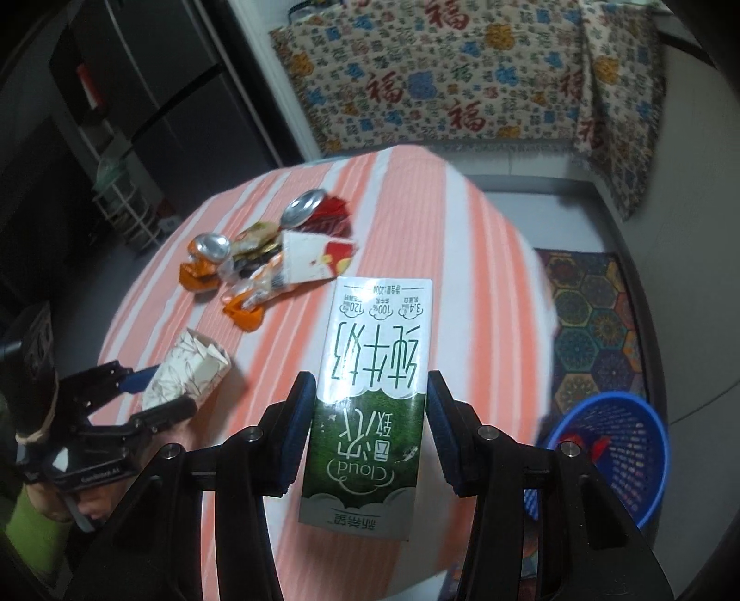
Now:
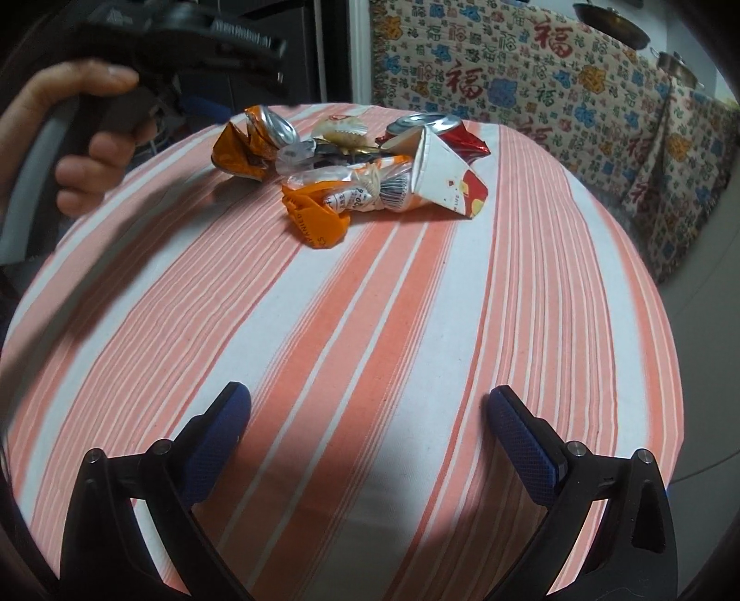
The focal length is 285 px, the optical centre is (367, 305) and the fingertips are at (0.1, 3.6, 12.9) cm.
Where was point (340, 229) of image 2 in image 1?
[255, 319]
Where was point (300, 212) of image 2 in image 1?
[233, 316]
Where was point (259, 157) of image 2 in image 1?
[207, 276]
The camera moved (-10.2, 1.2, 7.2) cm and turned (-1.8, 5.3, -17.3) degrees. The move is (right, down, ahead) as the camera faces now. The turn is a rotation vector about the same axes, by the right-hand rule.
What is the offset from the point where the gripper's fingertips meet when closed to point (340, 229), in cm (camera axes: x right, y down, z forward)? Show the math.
Match in image 1: (255, 319)
Lens distortion: too large to triangulate
Depth ≈ 15.6 cm
Right of the camera = (x - centre x) × depth / focal length = (340 - 367) × 15.6 / 285 = -1.5 cm
Down from the camera = (y - centre y) × depth / focal length = (229 - 305) × 15.6 / 285 = -4.2 cm
Offset = (right, down, depth) - fingertips = (-1.5, -4.2, 15.6) - (0.1, 3.6, 12.9) = (-1.6, -7.8, 2.7) cm
Between the fingers? no
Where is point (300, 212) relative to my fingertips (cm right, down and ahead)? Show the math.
Match in image 1: (233, 316)
Lens distortion: too large to triangulate
Depth ≈ 15.0 cm
Right of the camera ≈ -3.7 cm
Down from the camera ≈ -5.2 cm
Offset = (right, down, depth) - fingertips = (-3.7, -5.2, 15.0) - (0.1, 3.6, 12.9) = (-3.8, -8.8, 2.1) cm
Between the fingers? no
